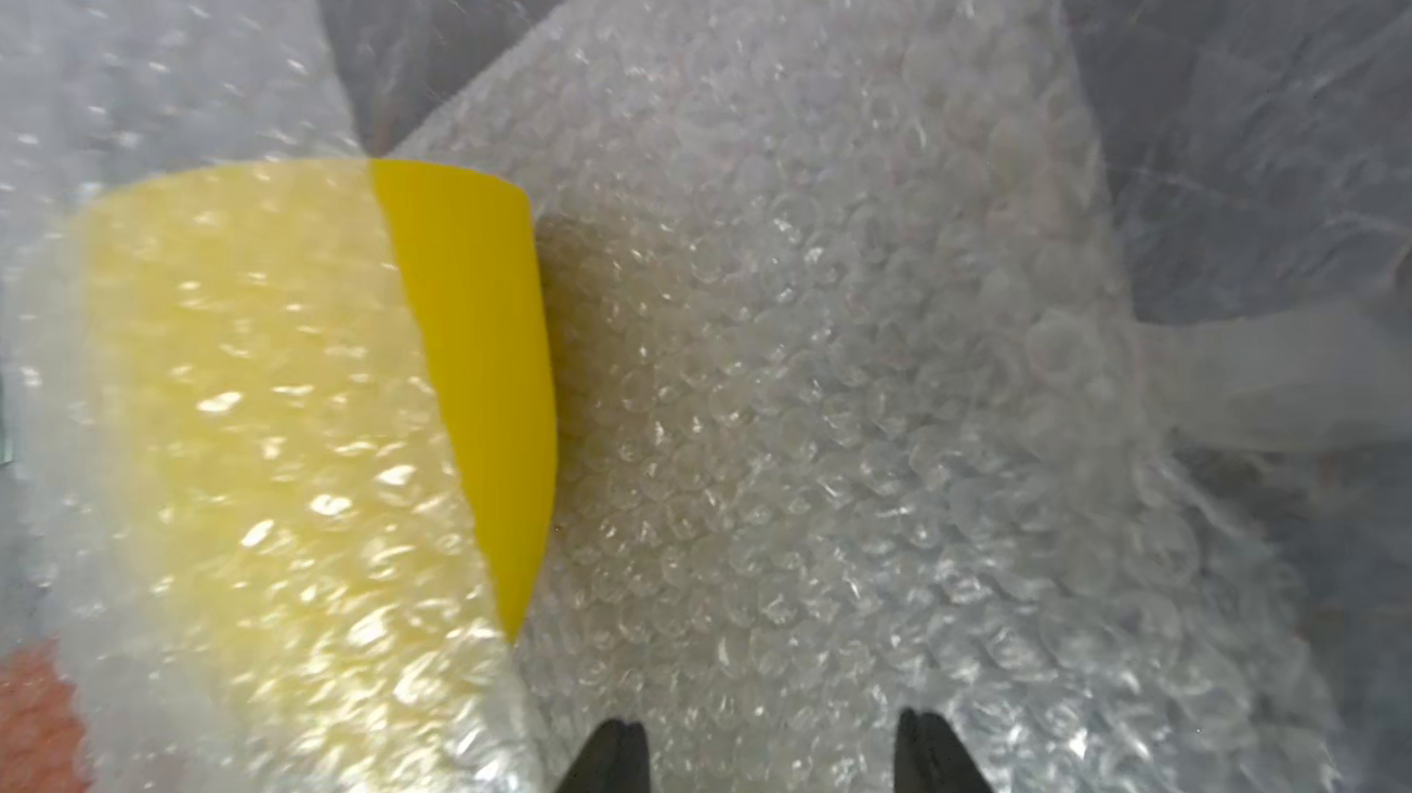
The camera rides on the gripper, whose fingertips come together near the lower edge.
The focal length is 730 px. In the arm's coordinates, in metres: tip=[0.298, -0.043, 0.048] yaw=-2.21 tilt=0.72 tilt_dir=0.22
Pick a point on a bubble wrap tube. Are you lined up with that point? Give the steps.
Bubble wrap tube: at (879, 509)
Going straight down, the gripper lands at: (910, 637)
Gap right in the picture ~ -0.007 m
Gap up in the picture ~ 0.021 m
Picture right, in the arm's axes = (cos(yaw), sin(yaw)) = (cos(-2.21), sin(-2.21)) = (-0.597, -0.803)
Picture up, in the arm's axes = (-sin(yaw), cos(yaw)) = (0.803, -0.597)
Move = gap right * picture right + gap up * picture up = -0.007 * (-0.597, -0.803) + 0.021 * (0.803, -0.597) = (0.021, -0.007) m
Target = tip + move = (0.298, -0.043) + (0.021, -0.007) = (0.319, -0.050) m
Length of the move = sqrt(0.021**2 + (-0.007)**2) = 0.022 m
Lined up (within 0.02 m)? 0.022 >= 0.02, so no
